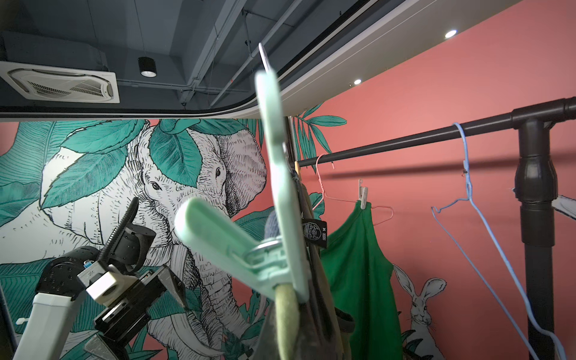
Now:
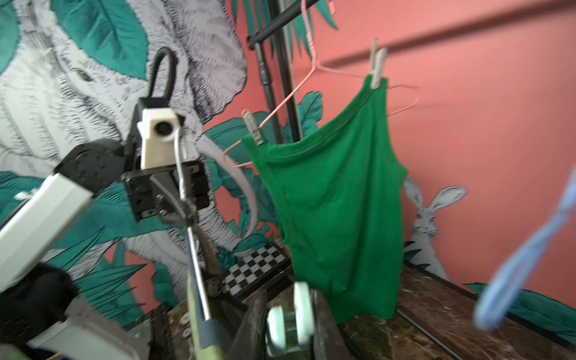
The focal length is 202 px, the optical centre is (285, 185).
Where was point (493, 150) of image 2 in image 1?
[456, 250]
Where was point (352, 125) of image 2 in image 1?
[350, 233]
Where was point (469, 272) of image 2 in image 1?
out of view
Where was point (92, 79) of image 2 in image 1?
[159, 188]
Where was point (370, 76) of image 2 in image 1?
[359, 201]
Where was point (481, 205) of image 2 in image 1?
[459, 295]
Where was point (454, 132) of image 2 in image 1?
[426, 234]
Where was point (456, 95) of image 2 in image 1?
[421, 209]
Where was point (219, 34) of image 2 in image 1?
[249, 154]
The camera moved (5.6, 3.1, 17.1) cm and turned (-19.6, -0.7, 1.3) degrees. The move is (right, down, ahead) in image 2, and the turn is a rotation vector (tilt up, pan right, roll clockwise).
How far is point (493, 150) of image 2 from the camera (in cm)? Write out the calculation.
Match in image 1: (456, 250)
Lens distortion: small
Without the rotation = (456, 250) rotated by (19.6, 0.7, -1.3) degrees = (453, 175)
Shift in x = 453 - 493 = -40 px
Pixels from centre = 453 - 285 = 168 px
Depth = (focal length * move right - pixels from centre * move ahead) / shift = (202 * 5.6 - 168 * 17.1) / (-40) = (1131.2 - 2872.8) / (-40) = -1741.6 / (-40) = 43.5 cm
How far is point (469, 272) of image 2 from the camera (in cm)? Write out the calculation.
Match in image 1: out of view, so can't triangulate
Depth: about 56.6 cm
